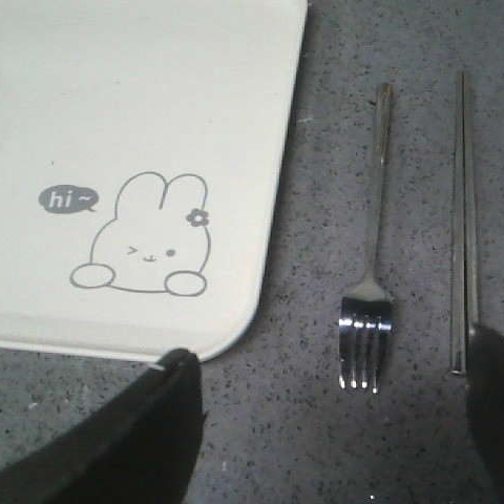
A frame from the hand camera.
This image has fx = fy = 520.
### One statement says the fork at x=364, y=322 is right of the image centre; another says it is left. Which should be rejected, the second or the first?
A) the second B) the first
A

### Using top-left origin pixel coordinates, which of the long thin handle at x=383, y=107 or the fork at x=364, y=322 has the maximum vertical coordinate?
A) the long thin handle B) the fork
B

